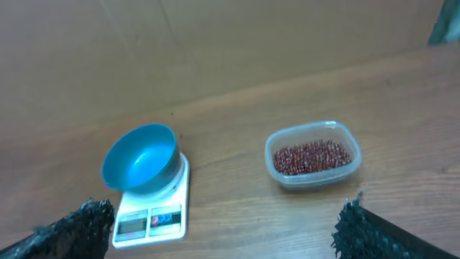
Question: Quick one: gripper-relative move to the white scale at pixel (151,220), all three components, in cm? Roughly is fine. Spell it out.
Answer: Left by sixteen centimetres, down by twenty-nine centimetres, forward by twenty-seven centimetres

